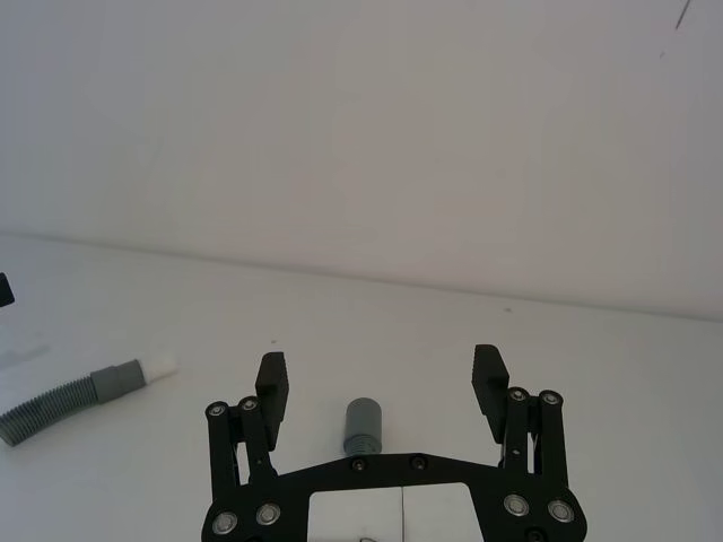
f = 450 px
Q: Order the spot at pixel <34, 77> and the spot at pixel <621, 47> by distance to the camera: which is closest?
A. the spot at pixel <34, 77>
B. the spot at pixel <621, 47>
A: B
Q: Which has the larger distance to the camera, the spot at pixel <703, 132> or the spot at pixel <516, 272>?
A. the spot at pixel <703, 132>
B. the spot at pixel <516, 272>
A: B
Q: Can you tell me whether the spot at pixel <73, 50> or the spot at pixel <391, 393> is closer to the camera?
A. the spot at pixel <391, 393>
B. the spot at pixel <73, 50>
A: A
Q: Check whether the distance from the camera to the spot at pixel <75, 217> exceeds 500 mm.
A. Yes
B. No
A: A
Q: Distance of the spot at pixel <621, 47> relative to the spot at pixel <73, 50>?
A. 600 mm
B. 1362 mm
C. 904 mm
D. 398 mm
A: A
